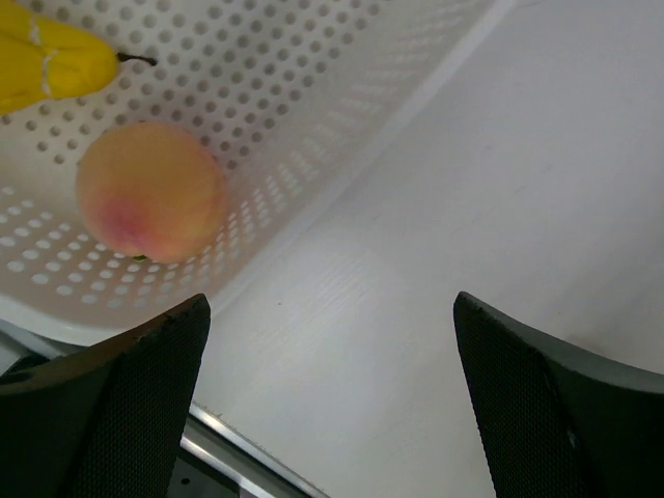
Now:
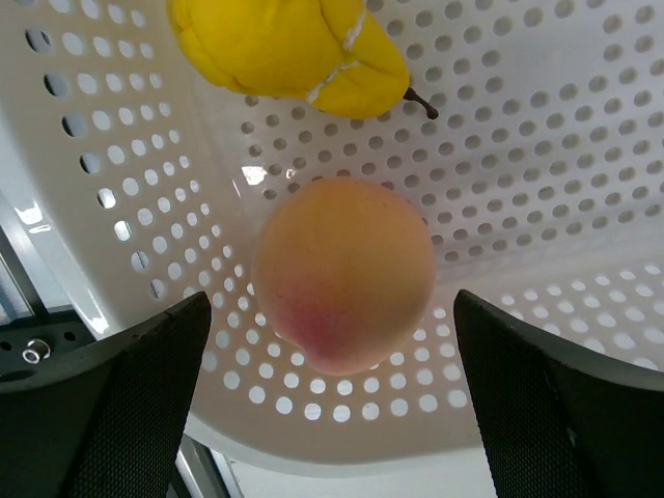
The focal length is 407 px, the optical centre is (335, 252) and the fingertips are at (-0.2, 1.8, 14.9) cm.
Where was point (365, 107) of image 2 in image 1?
[90, 78]
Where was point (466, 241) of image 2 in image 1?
[245, 134]
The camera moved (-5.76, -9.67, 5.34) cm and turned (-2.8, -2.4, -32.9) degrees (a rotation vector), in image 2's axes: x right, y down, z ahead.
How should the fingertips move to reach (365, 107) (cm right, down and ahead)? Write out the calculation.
In image 1: (90, 78)
Lens distortion: small
Corrected for the turn = (90, 78) rotated by (2.8, 2.4, 32.9) degrees = (244, -44)
Parallax in y = -44 - 107 = -151 px
Pixels from centre = -44 - 252 = -296 px
Depth = (focal length * move down - pixels from centre * move ahead) / parallax = (407 * (-9.67) - (-296) * 5.34) / (-151) = (-3935.69 - (-1580.64)) / (-151) = -2355.05 / (-151) = 15.6 cm
Right of the camera = (x - centre x) * depth / focal length = (365 - 335) * 15.6 / 407 = 1.1 cm
Down from the camera = (y - centre y) * depth / focal length = (107 - 252) * 15.6 / 407 = -5.6 cm
From the fingertips = (right, down, depth) - fingertips = (1.1, -5.6, 15.6) - (-0.2, 1.8, 14.9) = (1.3, -7.4, 0.7) cm
Would the fingertips close on that exact spot? no
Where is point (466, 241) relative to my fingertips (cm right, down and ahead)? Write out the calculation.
In image 1: (245, 134)
Lens distortion: small
Corrected for the turn = (245, 134) rotated by (2.8, 2.4, 32.9) degrees = (345, 88)
Parallax in y = 88 - 241 = -153 px
Pixels from centre = 88 - 252 = -164 px
Depth = (focal length * move down - pixels from centre * move ahead) / parallax = (407 * (-9.67) - (-164) * 5.34) / (-153) = (-3935.69 - (-875.76)) / (-153) = -3059.93 / (-153) = 20.0 cm
Right of the camera = (x - centre x) * depth / focal length = (466 - 335) * 20.0 / 407 = 6.4 cm
Down from the camera = (y - centre y) * depth / focal length = (241 - 252) * 20.0 / 407 = -0.5 cm
From the fingertips = (right, down, depth) - fingertips = (6.4, -0.5, 20.0) - (-0.2, 1.8, 14.9) = (6.6, -2.3, 5.1) cm
Would the fingertips close on that exact spot? no
